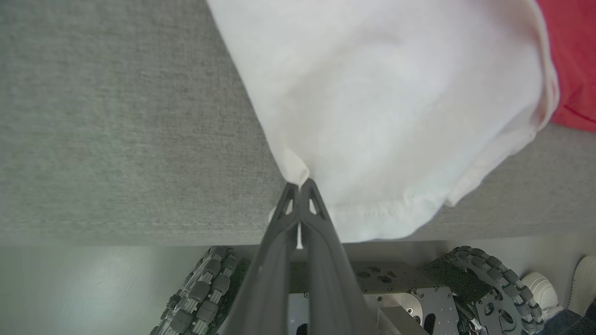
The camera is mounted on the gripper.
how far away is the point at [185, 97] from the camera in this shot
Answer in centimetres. I'd say 8.2 centimetres.
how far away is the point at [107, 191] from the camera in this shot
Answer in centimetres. Approximately 9.3 centimetres.
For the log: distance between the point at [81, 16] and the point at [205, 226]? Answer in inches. They're about 3.6 inches apart.
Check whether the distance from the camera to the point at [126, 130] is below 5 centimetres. no
